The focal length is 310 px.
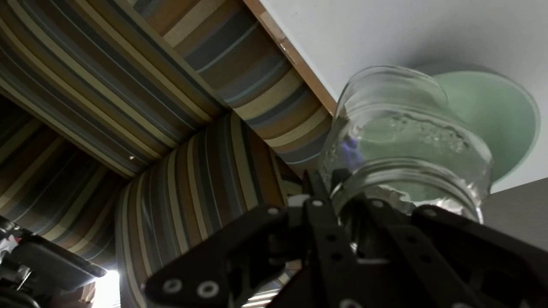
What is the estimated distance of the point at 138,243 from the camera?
2.392 feet

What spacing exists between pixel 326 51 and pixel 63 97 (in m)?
0.72

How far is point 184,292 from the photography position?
82 mm

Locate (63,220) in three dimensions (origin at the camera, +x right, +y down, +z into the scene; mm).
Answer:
(-534, 166, 799)

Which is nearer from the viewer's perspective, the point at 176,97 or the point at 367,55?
the point at 367,55

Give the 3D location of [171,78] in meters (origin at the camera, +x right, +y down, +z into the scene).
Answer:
(-0.229, -0.173, 0.701)

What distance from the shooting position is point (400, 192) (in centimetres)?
14.7

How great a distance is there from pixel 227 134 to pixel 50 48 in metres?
0.43

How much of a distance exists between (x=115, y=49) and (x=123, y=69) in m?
0.05

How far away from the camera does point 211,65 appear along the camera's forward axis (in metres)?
0.41

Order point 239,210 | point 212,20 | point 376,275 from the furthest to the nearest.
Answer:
point 239,210, point 212,20, point 376,275

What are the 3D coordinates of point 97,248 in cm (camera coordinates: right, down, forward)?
(-48.1, 25.5, 86.1)

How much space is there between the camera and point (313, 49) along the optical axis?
0.33 m

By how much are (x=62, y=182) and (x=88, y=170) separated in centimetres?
7.6

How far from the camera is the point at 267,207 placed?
122 mm

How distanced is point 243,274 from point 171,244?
0.64m

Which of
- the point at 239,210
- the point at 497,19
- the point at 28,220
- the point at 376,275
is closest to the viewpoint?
the point at 376,275

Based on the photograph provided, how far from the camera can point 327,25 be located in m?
0.31

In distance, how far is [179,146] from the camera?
0.78 metres

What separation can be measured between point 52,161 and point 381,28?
2.931ft

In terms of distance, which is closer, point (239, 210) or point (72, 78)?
point (239, 210)

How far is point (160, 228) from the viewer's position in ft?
2.33

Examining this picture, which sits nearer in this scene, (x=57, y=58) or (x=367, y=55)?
(x=367, y=55)
